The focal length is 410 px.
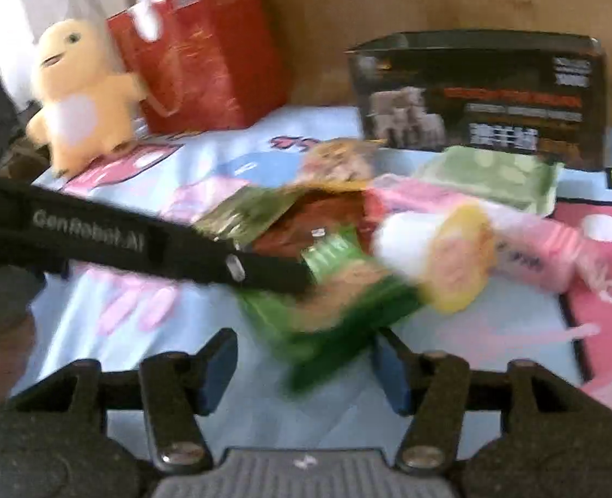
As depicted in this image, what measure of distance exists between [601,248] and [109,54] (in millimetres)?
599

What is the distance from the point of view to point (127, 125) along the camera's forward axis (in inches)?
19.67

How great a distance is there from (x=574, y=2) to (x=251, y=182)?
1.137 ft

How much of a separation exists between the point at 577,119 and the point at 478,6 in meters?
0.19

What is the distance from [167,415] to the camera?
67 mm

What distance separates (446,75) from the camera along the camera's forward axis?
0.839 feet

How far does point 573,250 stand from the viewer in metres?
0.15

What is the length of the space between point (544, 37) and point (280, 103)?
1.112ft

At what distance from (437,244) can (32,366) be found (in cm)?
24.1

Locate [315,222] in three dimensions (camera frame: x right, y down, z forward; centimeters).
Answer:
(0.6, -1.5, 23.4)

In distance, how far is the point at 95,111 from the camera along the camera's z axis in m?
0.47

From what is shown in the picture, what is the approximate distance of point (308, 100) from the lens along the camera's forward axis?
0.50 m

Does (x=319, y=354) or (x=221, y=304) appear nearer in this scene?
(x=319, y=354)

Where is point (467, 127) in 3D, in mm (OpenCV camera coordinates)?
(117, -88, 268)

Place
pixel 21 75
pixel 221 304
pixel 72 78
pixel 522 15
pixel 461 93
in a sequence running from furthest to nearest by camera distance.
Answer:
pixel 21 75 > pixel 72 78 > pixel 522 15 > pixel 461 93 > pixel 221 304

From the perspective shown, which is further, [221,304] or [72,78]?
[72,78]

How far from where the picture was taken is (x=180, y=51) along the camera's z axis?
0.43 metres

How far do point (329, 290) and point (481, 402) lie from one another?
0.07 metres

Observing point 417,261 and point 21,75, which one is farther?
point 21,75

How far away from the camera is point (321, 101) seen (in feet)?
1.61

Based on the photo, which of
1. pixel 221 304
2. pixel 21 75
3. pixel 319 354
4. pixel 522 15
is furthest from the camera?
pixel 21 75

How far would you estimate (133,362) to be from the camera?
192mm

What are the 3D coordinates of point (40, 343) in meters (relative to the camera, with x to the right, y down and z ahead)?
(-0.175, 0.063, 0.221)
